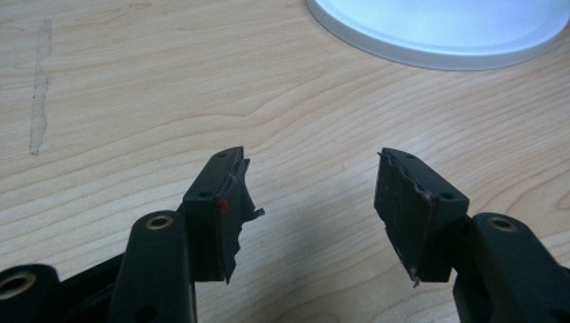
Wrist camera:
Query: Which one's nearer, the point at (321, 214) or the point at (179, 94)? Format: JSON
Result: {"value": "point at (321, 214)"}
Query: Say how far the point at (321, 214) is from the point at (58, 136). [inches] Format: JSON
Result: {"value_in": 6.4}
Query: Who is nearer to the camera, the point at (202, 39) or the point at (58, 136)? Format: JSON
Result: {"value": "point at (58, 136)"}
